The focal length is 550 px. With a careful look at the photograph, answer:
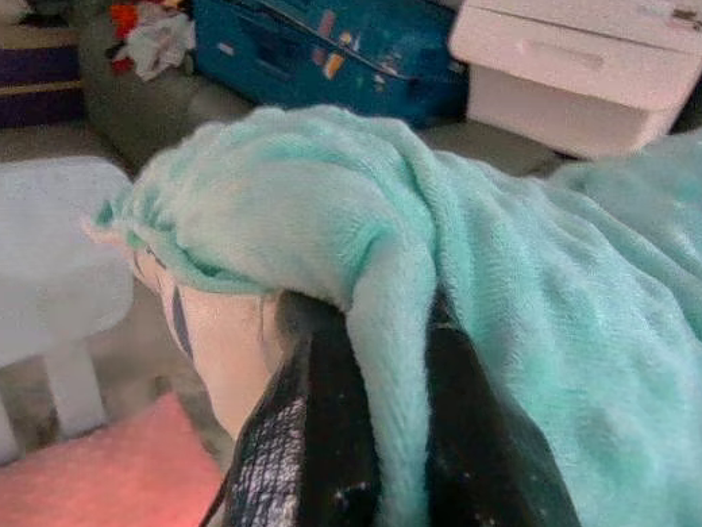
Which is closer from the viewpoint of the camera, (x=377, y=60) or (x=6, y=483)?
(x=6, y=483)

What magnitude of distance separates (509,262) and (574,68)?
2.948ft

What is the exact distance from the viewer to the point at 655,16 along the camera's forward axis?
2.720 feet

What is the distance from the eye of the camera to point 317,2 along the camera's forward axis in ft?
3.358

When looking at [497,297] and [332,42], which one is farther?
[332,42]

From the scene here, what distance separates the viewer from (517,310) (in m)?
0.100

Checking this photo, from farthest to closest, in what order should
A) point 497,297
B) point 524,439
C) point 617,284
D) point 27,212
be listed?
point 27,212
point 617,284
point 497,297
point 524,439

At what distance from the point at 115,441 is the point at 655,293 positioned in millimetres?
611

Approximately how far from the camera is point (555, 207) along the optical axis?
0.161m

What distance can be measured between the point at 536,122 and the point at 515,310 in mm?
977

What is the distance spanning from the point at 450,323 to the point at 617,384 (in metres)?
0.048

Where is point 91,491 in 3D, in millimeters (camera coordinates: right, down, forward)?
(-268, 234, 552)

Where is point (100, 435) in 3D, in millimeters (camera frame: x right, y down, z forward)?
(-283, 195, 607)

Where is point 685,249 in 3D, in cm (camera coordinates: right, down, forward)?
(9.6, -0.4, 16.0)

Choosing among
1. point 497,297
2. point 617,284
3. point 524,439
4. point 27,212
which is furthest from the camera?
point 27,212

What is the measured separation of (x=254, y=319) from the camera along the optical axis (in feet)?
0.348

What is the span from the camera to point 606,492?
0.300ft

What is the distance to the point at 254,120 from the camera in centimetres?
13.4

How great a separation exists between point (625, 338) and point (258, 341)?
0.238 feet

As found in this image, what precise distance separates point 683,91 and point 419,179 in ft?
2.904

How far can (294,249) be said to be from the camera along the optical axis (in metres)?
0.089

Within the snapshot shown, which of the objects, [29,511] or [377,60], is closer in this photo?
[29,511]

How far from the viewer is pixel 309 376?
0.064 metres
